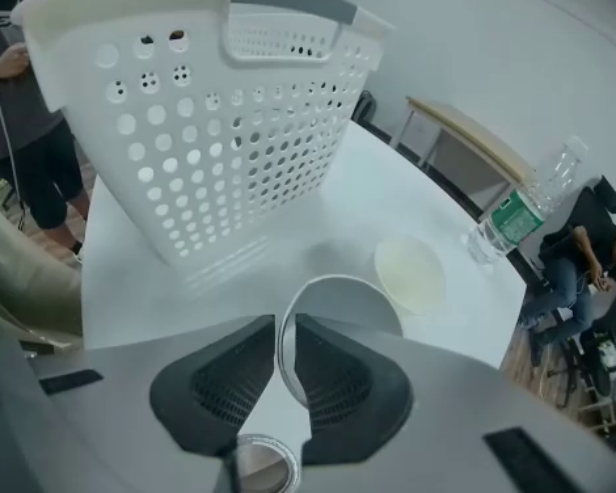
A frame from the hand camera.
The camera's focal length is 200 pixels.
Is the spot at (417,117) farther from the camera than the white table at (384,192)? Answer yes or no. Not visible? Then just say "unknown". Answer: yes
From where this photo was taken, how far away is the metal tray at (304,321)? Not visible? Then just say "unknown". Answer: unknown
